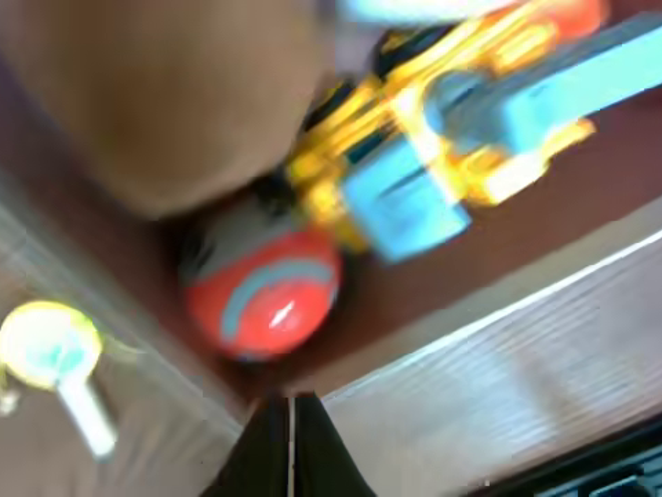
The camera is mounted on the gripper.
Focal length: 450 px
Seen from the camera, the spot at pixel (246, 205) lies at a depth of 15 centimetres.
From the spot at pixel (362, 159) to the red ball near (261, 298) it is 5 centimetres.
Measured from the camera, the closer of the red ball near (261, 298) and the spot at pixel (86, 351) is the red ball near (261, 298).
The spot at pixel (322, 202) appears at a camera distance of 16 centimetres.
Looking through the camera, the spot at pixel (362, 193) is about 14 centimetres away.
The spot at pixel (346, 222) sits 16 centimetres from the camera.
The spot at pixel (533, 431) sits 33 centimetres from the camera.
